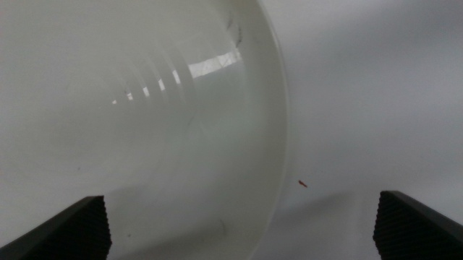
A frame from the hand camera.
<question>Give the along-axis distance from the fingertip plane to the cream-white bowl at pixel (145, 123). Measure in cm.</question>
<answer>3.2 centimetres.</answer>
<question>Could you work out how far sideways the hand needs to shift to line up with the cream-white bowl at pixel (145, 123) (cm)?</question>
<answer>Left: 4.4 centimetres.</answer>
